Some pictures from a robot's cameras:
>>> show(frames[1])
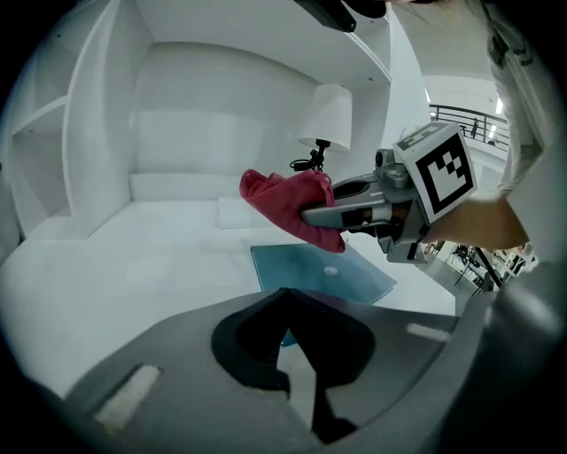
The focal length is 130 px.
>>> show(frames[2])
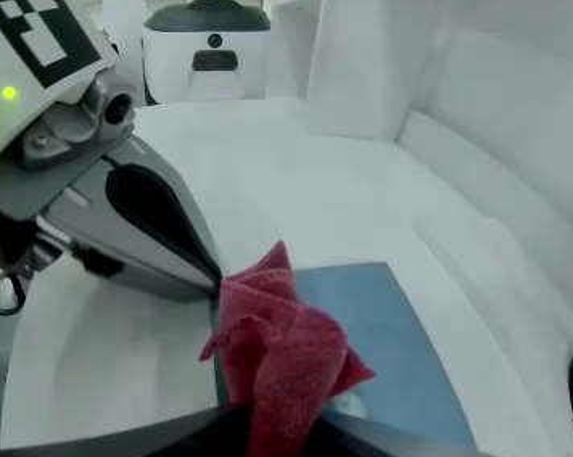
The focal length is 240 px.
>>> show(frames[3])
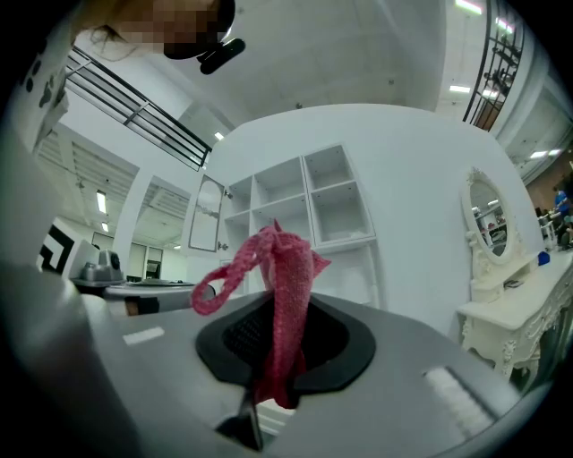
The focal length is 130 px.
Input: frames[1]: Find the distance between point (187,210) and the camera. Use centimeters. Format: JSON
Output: {"result_cm": 28.4}
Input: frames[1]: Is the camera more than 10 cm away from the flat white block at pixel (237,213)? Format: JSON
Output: {"result": true}
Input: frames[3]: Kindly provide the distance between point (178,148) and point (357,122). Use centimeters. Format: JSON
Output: {"result_cm": 300.8}
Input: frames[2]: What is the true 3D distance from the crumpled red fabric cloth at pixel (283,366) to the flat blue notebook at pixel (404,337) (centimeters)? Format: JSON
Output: {"result_cm": 11.5}
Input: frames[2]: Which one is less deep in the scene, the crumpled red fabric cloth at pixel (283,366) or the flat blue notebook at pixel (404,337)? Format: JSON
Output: {"result": "crumpled red fabric cloth"}
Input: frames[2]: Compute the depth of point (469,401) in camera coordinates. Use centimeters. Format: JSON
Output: {"result_cm": 12.0}
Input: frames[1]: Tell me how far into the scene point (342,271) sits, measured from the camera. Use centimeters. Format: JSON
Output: {"result_cm": 19.2}
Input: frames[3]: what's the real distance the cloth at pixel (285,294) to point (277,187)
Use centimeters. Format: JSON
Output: {"result_cm": 113.4}
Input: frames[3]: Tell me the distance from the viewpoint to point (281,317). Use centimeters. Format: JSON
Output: {"result_cm": 7.6}
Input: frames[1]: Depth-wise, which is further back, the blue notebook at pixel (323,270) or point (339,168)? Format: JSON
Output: {"result": "point (339,168)"}
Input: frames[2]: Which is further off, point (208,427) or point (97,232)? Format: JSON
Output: {"result": "point (97,232)"}
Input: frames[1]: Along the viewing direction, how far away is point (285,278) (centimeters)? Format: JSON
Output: {"result_cm": 16.1}
